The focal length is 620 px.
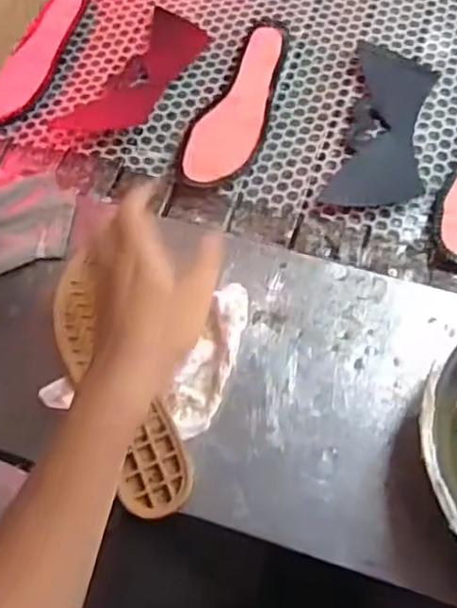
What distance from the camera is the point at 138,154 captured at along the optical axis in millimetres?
643

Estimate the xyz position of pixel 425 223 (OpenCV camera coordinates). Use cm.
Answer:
(19.2, -7.9, 59.5)

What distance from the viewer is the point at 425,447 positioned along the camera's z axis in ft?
1.419

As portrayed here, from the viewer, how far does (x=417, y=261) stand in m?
0.583

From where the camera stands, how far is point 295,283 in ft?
1.817

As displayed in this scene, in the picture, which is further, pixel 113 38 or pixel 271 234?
pixel 113 38

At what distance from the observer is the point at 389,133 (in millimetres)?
629

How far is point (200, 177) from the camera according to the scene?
62.4cm

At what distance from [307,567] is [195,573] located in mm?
108

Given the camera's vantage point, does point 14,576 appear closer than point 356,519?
Yes

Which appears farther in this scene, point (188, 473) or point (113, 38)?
point (113, 38)

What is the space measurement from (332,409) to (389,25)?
0.458 meters

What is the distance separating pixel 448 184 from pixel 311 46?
23.0 centimetres

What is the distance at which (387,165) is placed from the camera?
0.616 meters

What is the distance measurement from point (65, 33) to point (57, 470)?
0.547m

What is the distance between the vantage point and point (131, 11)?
2.391ft

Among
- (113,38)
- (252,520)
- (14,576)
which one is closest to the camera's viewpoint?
(14,576)

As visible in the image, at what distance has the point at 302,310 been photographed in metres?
0.544

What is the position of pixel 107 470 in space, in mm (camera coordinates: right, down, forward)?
(-70, 96, 380)

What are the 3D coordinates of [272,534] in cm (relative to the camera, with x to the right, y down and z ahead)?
(3.3, 16.6, 47.3)

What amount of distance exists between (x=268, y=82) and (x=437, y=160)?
0.653ft

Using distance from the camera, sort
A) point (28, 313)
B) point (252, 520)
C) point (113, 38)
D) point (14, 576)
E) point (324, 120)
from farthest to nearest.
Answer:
point (113, 38) > point (324, 120) > point (28, 313) > point (252, 520) > point (14, 576)

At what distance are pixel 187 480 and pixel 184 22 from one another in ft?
1.694
